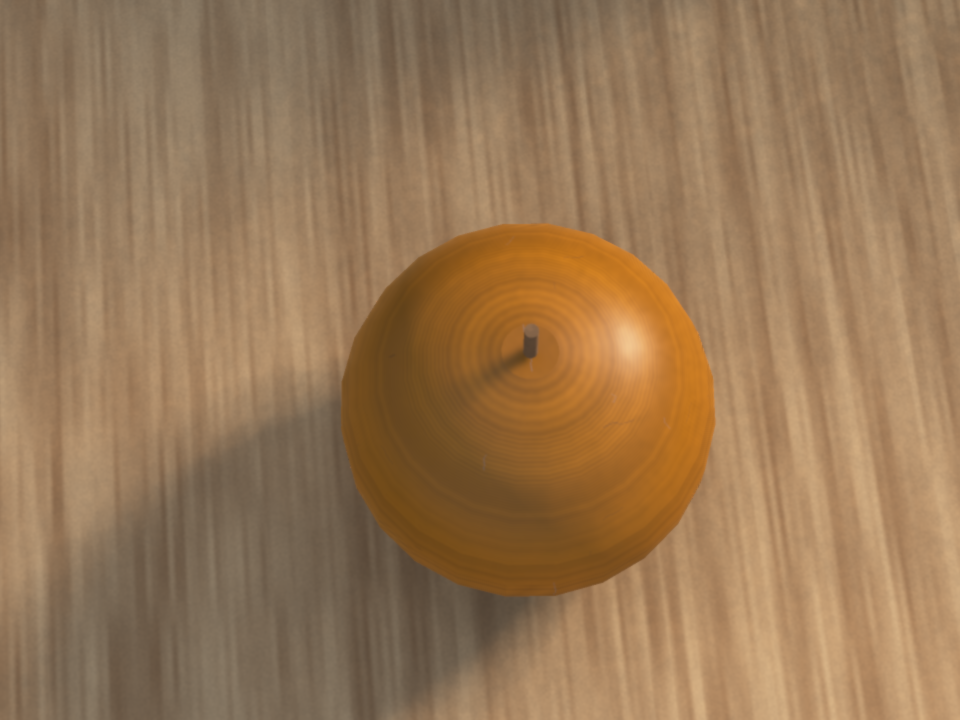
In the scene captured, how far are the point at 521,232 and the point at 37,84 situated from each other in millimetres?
128

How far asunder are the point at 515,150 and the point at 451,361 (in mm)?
94

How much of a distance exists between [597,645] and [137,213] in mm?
131

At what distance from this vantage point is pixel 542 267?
0.374 metres

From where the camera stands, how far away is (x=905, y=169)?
44.7 centimetres

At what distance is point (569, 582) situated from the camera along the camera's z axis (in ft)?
1.251

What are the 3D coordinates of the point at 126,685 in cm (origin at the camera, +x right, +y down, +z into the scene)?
(-6.8, 6.3, 41.1)

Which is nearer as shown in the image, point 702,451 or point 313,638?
point 702,451

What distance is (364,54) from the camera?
1.497 feet

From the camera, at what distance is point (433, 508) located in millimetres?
371

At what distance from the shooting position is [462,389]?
0.365 metres

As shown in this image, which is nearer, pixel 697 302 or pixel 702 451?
pixel 702 451

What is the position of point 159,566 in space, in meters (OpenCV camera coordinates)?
(-0.063, 0.040, 0.419)

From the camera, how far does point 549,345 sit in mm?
366

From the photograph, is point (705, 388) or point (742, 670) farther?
point (742, 670)

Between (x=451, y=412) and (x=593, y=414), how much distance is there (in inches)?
0.96

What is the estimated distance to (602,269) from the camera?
14.84 inches

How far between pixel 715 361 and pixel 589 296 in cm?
6.8

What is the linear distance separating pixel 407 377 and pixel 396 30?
0.115 m

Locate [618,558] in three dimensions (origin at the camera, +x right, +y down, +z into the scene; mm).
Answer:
(25, 35, 380)

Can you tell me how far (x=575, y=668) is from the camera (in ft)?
1.350
